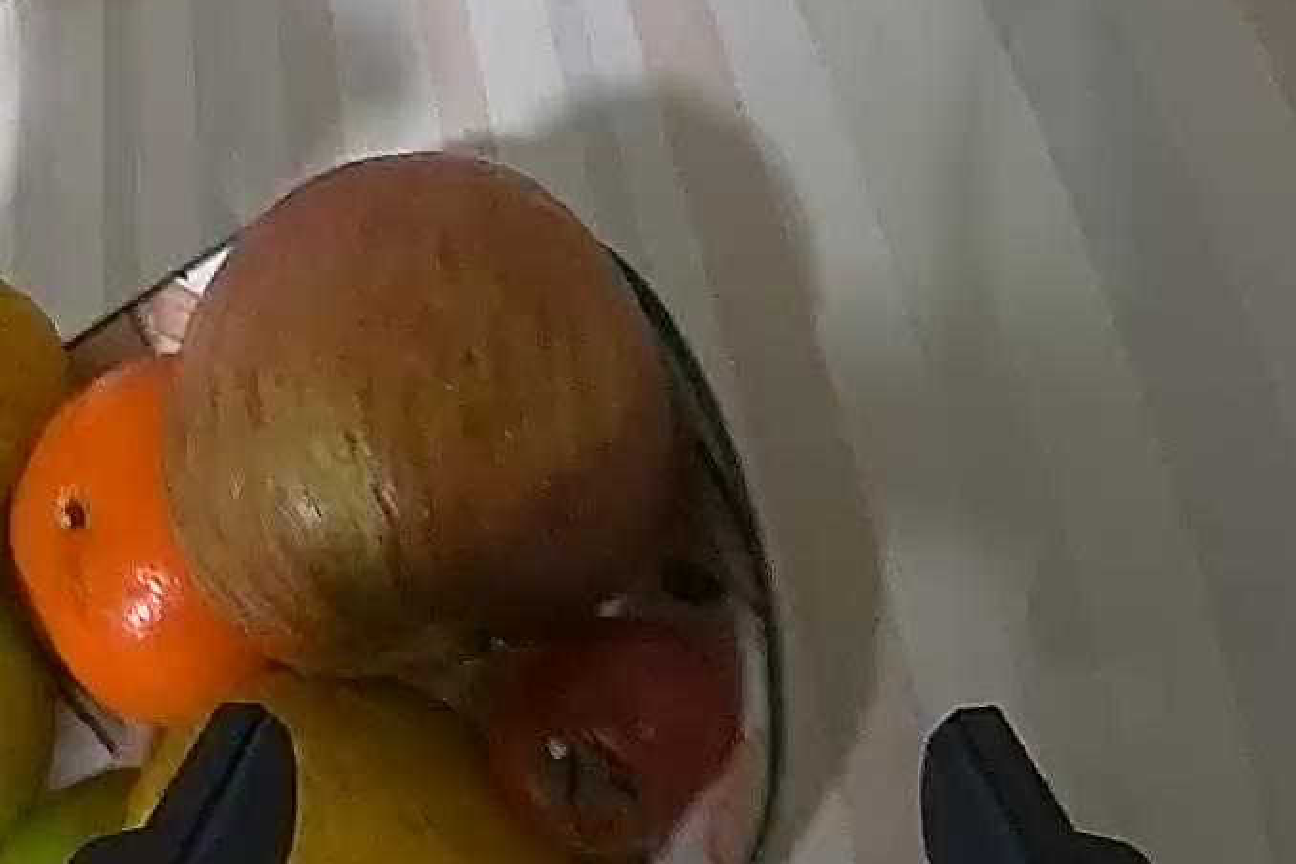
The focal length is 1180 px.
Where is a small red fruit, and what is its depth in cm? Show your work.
Position in the image: (606, 723)
Edge pixels: (525, 816), (685, 631)
Span in the image = √((685 − 525)² + (816 − 631)²) = 245 px
Real span ≈ 3.1 cm
Distance from the camera = focal length × real span / span in the image = 1180 × 3.1 / 245 = 14.9 cm
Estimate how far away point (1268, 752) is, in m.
0.138
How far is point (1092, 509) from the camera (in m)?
0.157
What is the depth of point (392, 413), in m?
0.126
